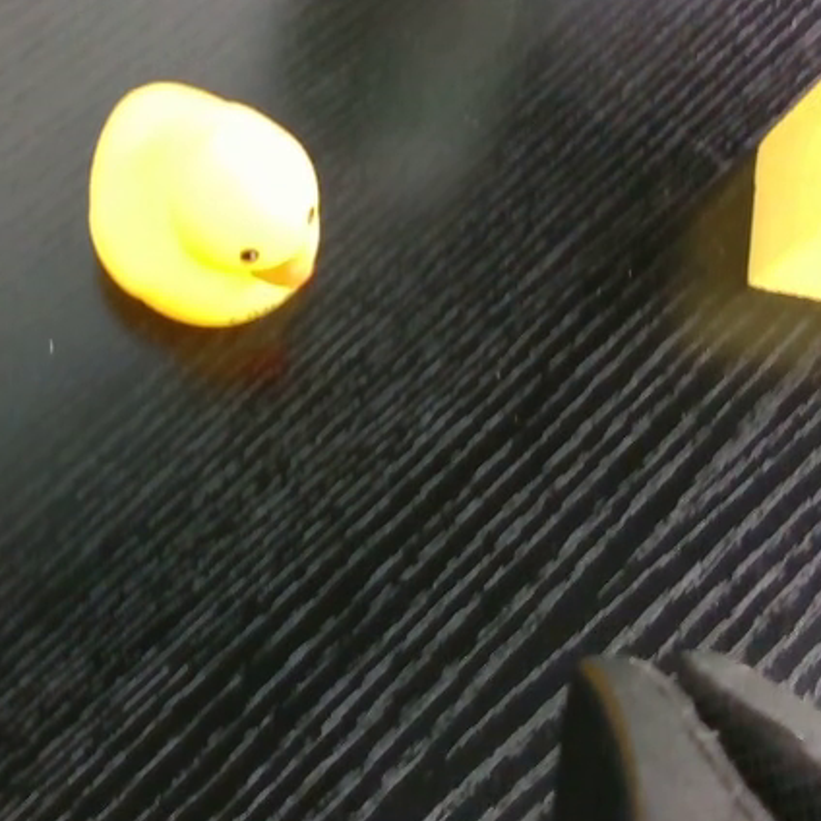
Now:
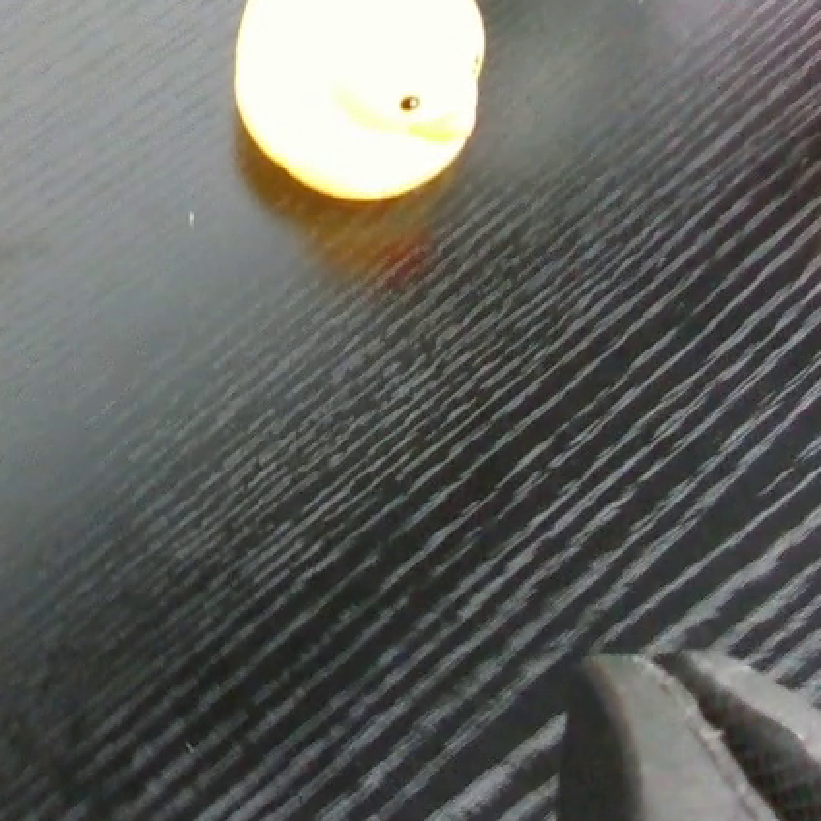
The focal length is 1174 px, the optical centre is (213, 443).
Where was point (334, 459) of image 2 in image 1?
[197, 583]
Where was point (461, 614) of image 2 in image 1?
[323, 729]
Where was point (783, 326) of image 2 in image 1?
[612, 433]
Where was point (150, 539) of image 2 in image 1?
[20, 674]
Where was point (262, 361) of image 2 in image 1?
[125, 488]
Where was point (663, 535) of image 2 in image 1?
[506, 642]
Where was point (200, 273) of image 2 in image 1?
[62, 403]
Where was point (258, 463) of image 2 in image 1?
[123, 592]
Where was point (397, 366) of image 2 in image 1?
[255, 488]
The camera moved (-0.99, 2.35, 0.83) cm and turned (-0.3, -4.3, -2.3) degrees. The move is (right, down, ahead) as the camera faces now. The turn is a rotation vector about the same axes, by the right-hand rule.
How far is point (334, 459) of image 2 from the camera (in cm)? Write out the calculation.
In image 1: (197, 583)
Lens distortion: small
Corrected for the turn = (197, 583) rotated by (0.3, 4.3, 2.3) degrees = (280, 578)
Parallax in y = 578 - 459 = 119 px
Pixels from centre = 578 - 443 = 135 px
Depth = (focal length × move down - pixels from centre × move ahead) / parallax = (1174 × 2.35 - 135 × 0.83) / 119 = (2758.9 - 112.05) / 119 = 2646.85 / 119 = 22.2 cm
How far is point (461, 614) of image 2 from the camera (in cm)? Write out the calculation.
In image 1: (323, 729)
Lens distortion: small
Corrected for the turn = (323, 729) rotated by (0.3, 4.3, 2.3) degrees = (401, 731)
Parallax in y = 731 - 614 = 117 px
Pixels from centre = 731 - 443 = 288 px
Depth = (focal length × move down - pixels from centre × move ahead) / parallax = (1174 × 2.35 - 288 × 0.83) / 117 = (2758.9 - 239.04) / 117 = 2519.86 / 117 = 21.5 cm
